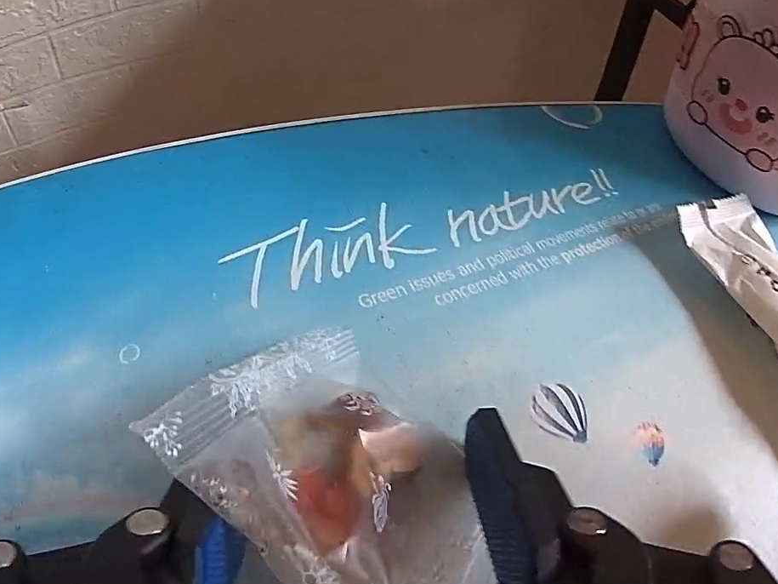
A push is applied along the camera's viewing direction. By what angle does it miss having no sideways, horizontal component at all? Around 39°.
